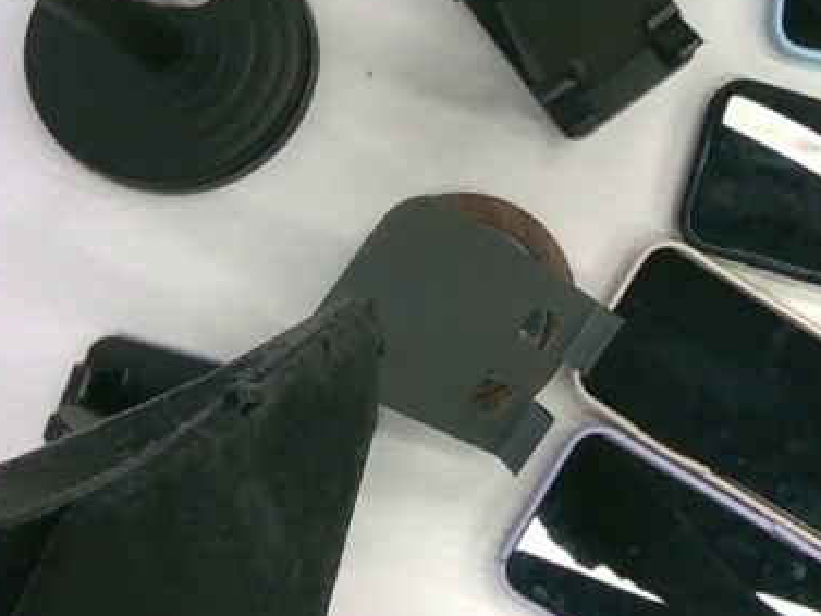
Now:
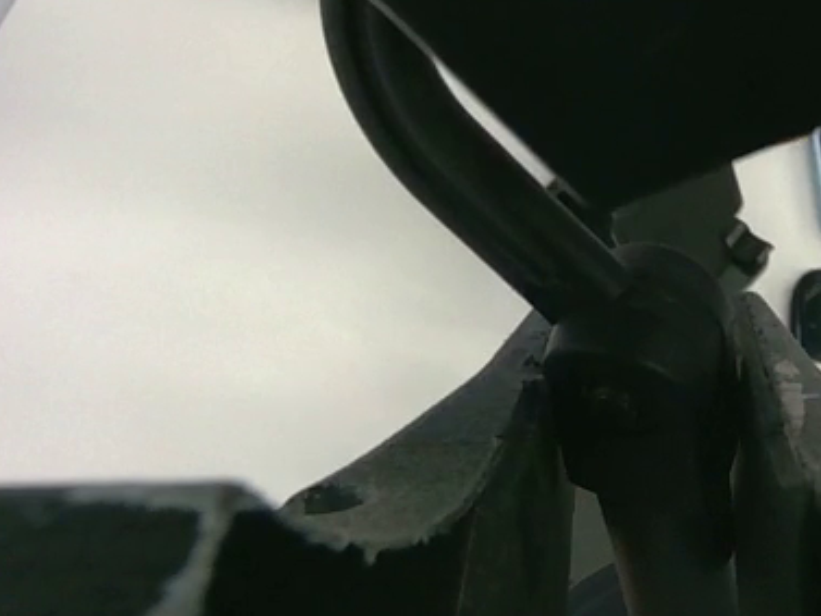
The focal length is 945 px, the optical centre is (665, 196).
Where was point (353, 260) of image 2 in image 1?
out of view
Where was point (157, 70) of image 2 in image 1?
out of view
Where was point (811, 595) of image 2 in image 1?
on the gripper
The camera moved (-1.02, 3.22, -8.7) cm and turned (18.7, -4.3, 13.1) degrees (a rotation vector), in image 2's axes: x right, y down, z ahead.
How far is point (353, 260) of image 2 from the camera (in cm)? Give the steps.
Same point in image 1: out of view, so can't triangulate
Depth ≈ 50.1 cm
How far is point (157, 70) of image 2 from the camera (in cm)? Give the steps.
Same point in image 1: out of view, so can't triangulate
Depth ≈ 55.9 cm
